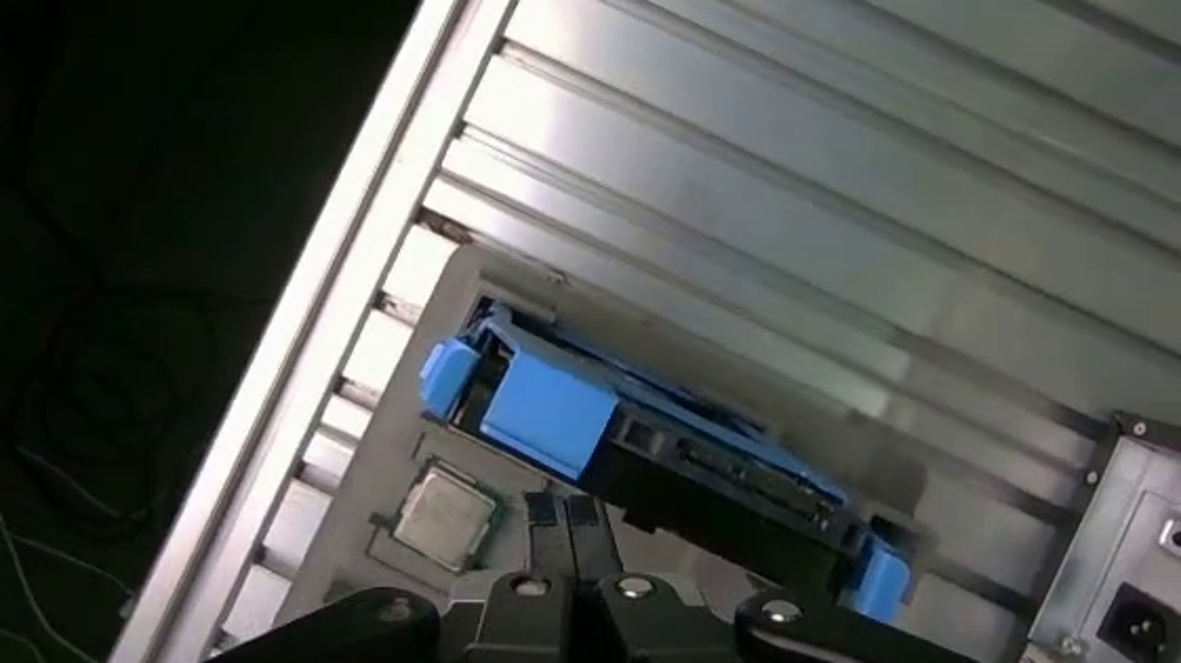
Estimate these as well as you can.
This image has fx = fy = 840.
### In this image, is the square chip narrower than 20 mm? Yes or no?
No.

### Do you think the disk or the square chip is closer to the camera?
The disk.

